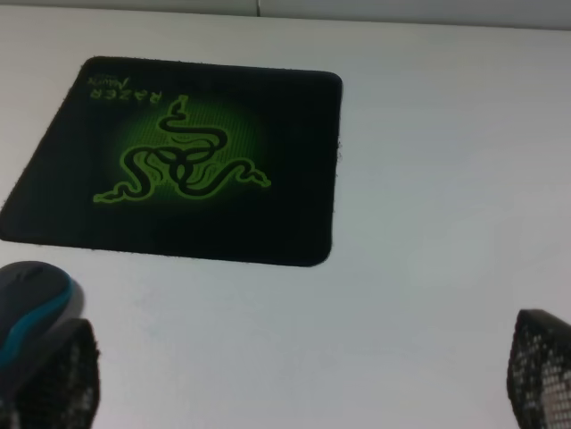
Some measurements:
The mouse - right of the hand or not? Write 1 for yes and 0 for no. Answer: 0
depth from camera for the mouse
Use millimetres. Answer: 383 mm
